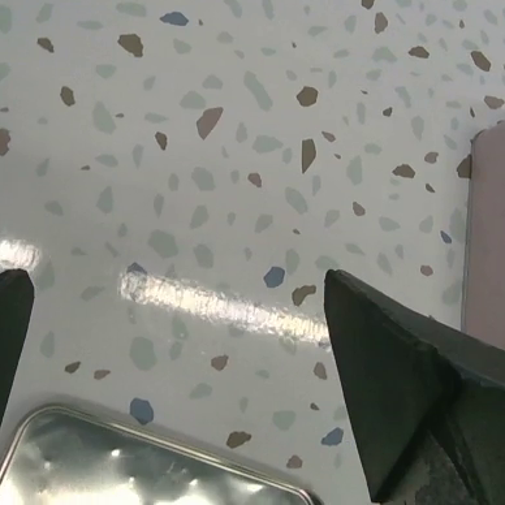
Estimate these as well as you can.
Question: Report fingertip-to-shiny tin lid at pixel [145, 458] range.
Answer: 177 millimetres

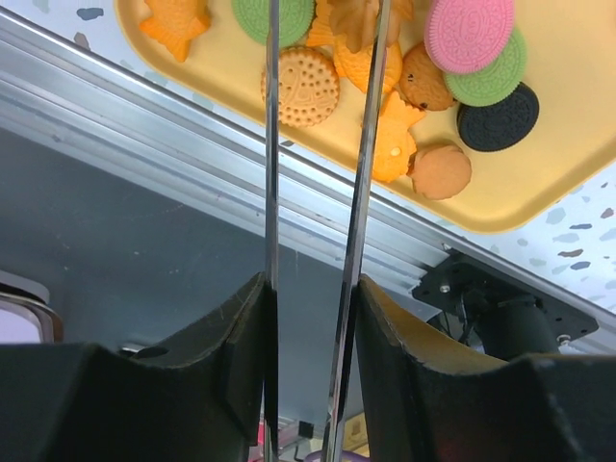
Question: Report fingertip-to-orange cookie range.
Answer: 131 millimetres

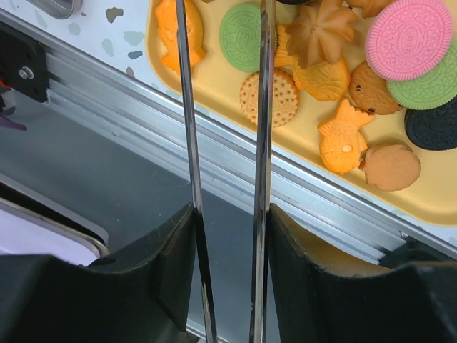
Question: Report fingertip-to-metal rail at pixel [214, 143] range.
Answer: 142 millimetres

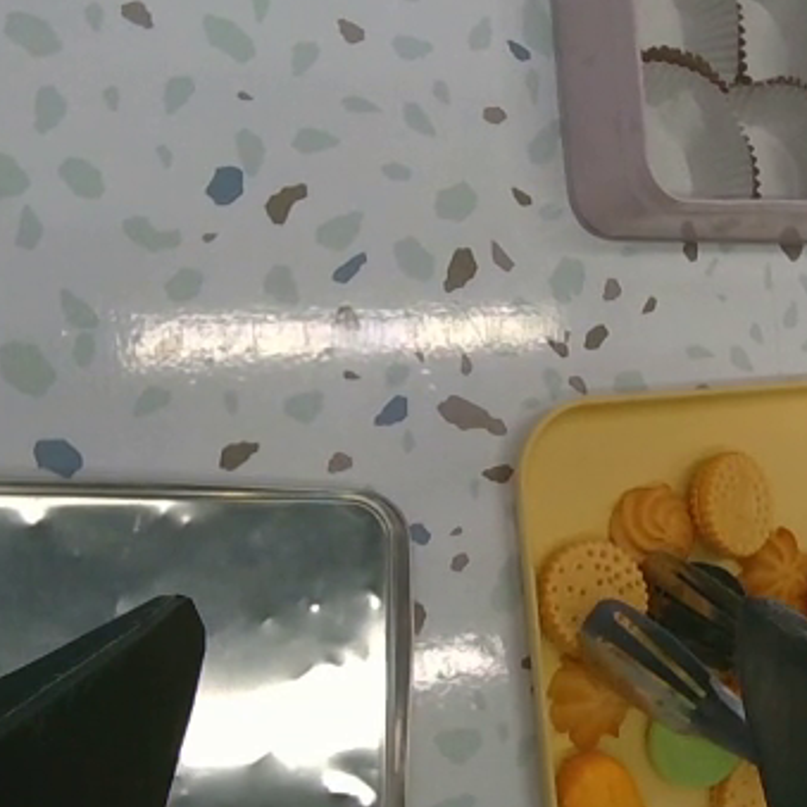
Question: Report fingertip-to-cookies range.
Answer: 276 millimetres

